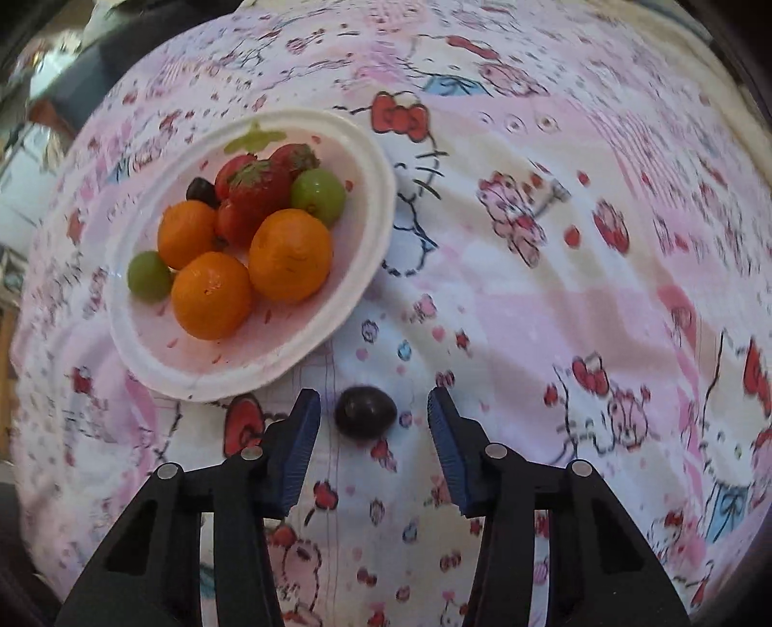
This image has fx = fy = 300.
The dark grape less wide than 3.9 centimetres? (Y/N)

Y

